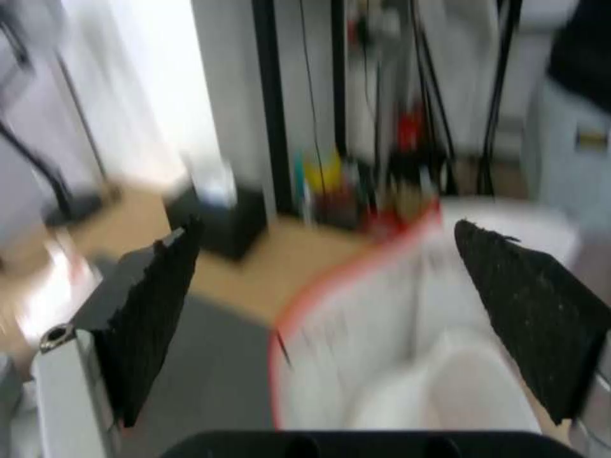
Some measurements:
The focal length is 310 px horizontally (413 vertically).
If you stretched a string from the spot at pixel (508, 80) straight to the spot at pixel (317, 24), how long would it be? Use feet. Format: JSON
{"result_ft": 6.7}
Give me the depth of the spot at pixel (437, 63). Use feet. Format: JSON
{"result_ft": 8.6}
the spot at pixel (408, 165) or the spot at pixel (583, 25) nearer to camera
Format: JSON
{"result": "spot at pixel (583, 25)"}
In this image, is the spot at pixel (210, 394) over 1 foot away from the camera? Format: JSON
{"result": true}
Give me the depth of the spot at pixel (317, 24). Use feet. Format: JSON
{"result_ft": 3.6}
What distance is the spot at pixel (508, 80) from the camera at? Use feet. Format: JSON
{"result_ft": 7.8}
